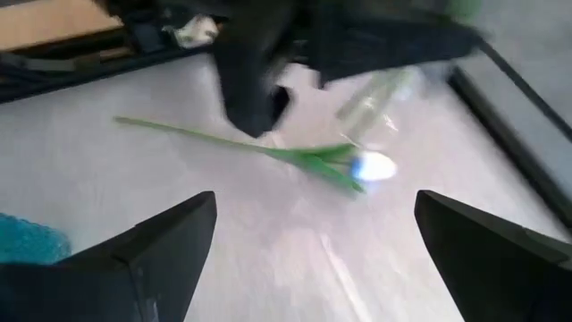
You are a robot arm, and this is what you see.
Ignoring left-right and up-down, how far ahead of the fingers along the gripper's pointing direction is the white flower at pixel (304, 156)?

23.6 cm in the pointing direction.

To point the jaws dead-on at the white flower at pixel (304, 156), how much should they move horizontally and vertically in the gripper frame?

Move 1.3 cm right and 6.5 cm down.

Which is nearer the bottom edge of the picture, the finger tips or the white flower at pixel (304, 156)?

The finger tips are closer to the bottom edge than the white flower at pixel (304, 156).

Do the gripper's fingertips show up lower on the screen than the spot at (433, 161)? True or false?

True.

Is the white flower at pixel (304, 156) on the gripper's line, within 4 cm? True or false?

False.

